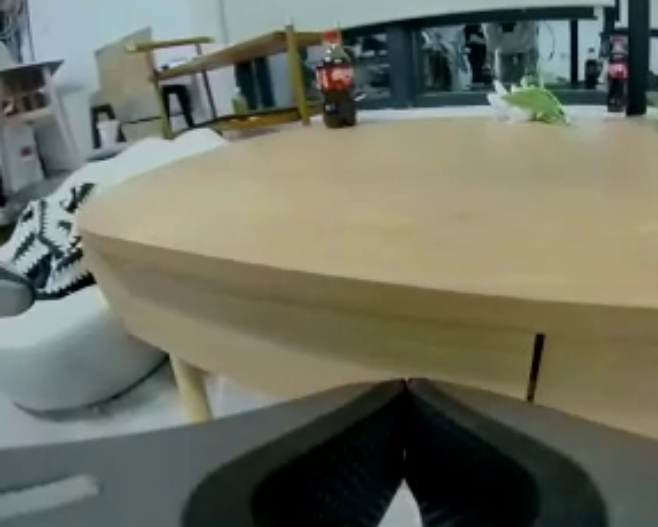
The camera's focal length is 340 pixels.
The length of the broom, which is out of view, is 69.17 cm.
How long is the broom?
The broom is 69.17 cm long.
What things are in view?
A wooden table, dark soda bottles, a green and white crumpled item, a white seat, a black and white patterned fabric, wooden furniture and a gripper are in view.
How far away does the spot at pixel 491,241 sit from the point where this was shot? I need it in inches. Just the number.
5.6
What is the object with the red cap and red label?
A bottle of cola
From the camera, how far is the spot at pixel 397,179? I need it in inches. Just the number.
9.6
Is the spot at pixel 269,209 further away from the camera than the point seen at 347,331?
Yes.
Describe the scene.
A gripper with dark fingertips faces a light wooden table in a bright room. A bottle of dark soda stands near the table's far edge, with a crumpled green and white item further right. To the left are a rounded white seat with a black and white patterned fabric on it and some wooden furniture behind.
